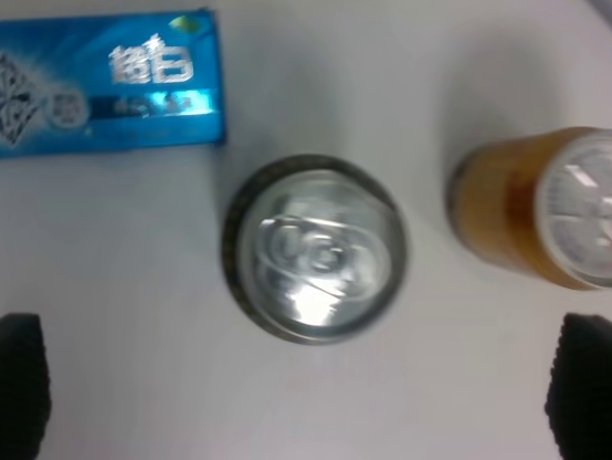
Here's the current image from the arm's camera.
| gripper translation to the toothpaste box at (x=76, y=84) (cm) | 8.6 left / 1.4 up / 16.7 forward |
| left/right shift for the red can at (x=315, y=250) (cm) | 0.6 right |
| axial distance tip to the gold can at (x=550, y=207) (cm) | 11.6 |
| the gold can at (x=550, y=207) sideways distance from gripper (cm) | 8.9 right |
